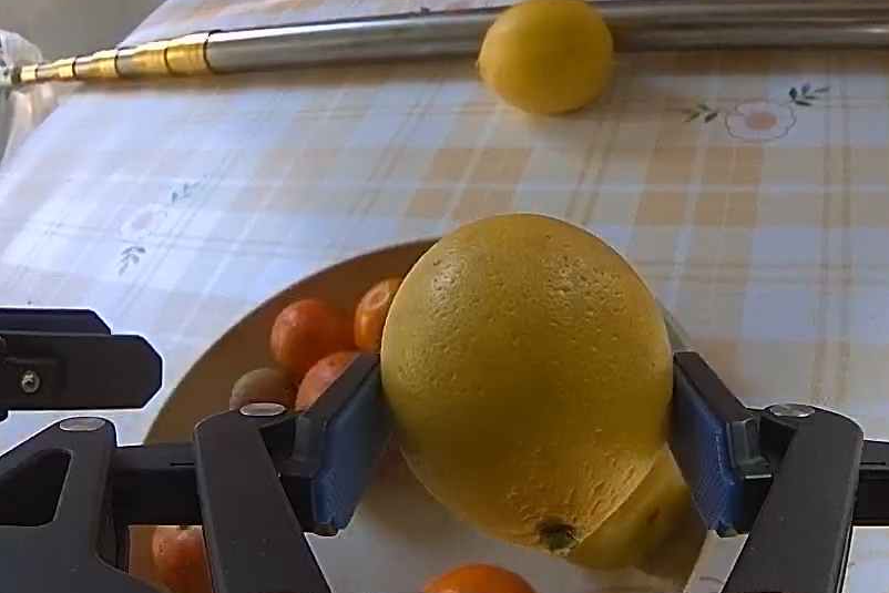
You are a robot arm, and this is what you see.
**depth check: moving the large lemon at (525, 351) to the bowl at (402, 537), does it go closer to the camera or farther from it?
1) farther
2) closer**
1

**Up or down in the image: which way must the large lemon move to reach the bowl at (402, 537)?
1) up
2) down**
2

**With the gripper fingers opening to 3.4 inches, is the large lemon narrow enough to fit between them?
1) Yes
2) No**
1

